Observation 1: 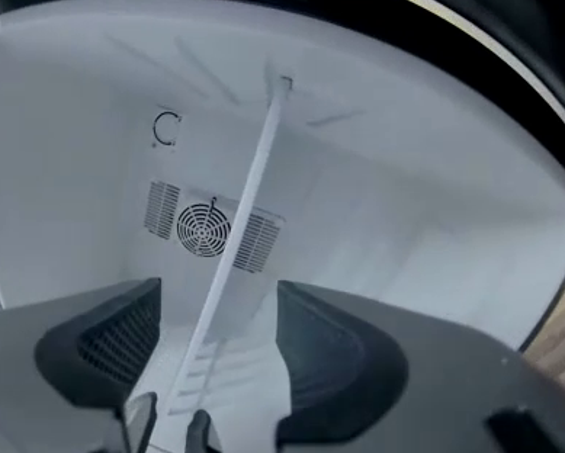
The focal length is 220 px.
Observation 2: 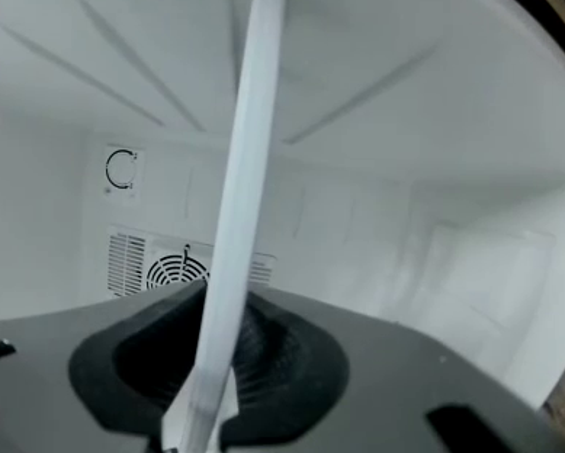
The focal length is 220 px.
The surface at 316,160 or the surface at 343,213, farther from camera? The surface at 343,213
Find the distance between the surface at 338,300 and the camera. 280 mm
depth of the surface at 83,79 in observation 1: 114 mm
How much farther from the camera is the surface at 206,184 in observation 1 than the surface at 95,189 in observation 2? 81 mm
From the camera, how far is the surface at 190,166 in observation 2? 209 mm
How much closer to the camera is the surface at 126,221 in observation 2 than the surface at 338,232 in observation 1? 99 mm
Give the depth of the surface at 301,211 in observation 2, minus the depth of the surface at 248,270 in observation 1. -74 mm
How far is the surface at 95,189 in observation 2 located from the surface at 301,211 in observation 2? 242 mm
